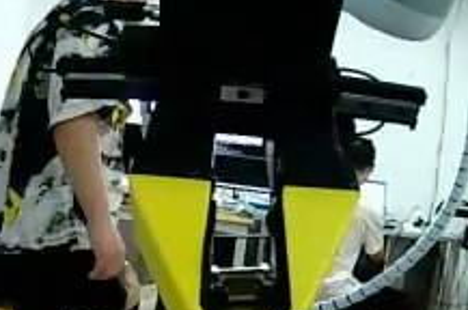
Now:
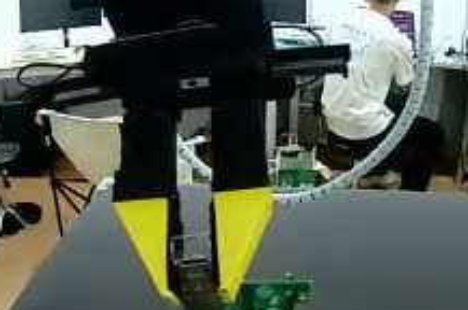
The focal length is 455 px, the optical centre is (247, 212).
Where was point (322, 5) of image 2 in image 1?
hidden
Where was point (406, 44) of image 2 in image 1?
[378, 213]
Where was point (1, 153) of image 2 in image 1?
out of view
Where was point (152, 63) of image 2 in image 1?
moved
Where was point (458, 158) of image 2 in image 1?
out of view
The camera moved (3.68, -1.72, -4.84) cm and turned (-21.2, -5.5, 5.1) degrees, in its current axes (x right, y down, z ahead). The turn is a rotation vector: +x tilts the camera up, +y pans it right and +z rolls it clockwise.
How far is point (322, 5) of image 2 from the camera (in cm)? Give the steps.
Same point in image 1: hidden, so can't triangulate
Depth ≈ 257.7 cm
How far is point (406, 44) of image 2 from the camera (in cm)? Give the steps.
Same point in image 1: (378, 213)
Lens distortion: too large to triangulate
Depth ≈ 190.2 cm
